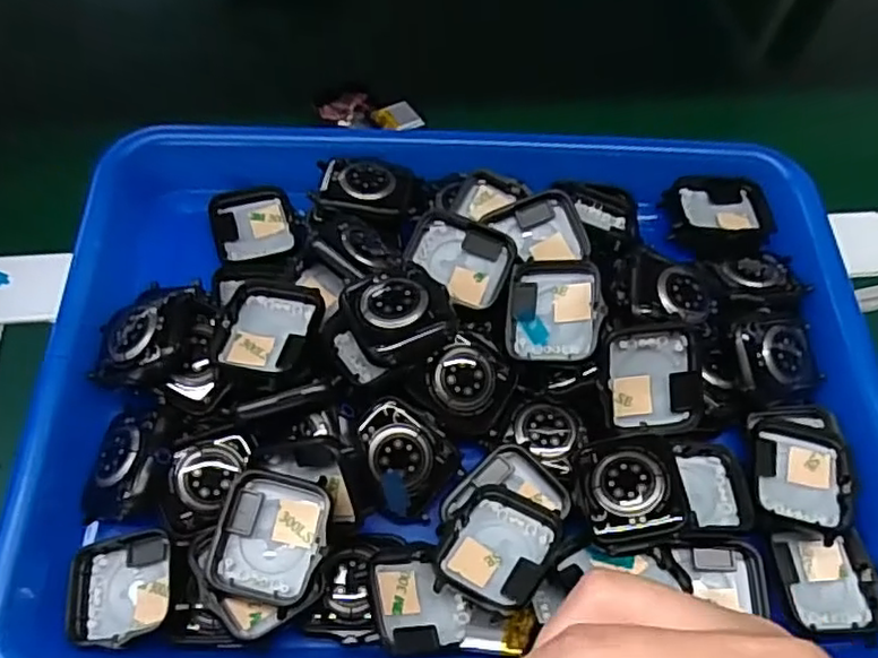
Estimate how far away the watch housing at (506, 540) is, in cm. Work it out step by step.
Edge pixels: (526, 499), (468, 596)
Real size ≈ 4.0 cm
Size in the image = √((526 − 468)² + (596 − 499)²) = 113 px
Focal length ≈ 720 px
Distance from the camera = focal length × real size ÷ size in the image = 720 × 4.0 ÷ 113 = 25.5 cm
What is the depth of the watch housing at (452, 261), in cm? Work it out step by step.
Edge pixels: (409, 240), (506, 281)
Real size ≈ 4.3 cm
Size in the image = √((506 − 409)² + (281 − 240)²) = 105 px
Distance from the camera = focal length × real size ÷ size in the image = 720 × 4.3 ÷ 105 = 29.5 cm
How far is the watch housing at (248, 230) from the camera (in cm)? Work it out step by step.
Edge pixels: (209, 224), (295, 224)
Real size ≈ 3.9 cm
Size in the image = 295 − 209 = 86 px
Distance from the camera = focal length × real size ÷ size in the image = 720 × 3.9 ÷ 86 = 32.7 cm
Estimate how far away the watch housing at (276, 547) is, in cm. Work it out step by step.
Edge pixels: (287, 475), (253, 599)
Real size ≈ 4.4 cm
Size in the image = √((287 − 253)² + (599 − 475)²) = 129 px
Distance from the camera = focal length × real size ÷ size in the image = 720 × 4.4 ÷ 129 = 24.6 cm
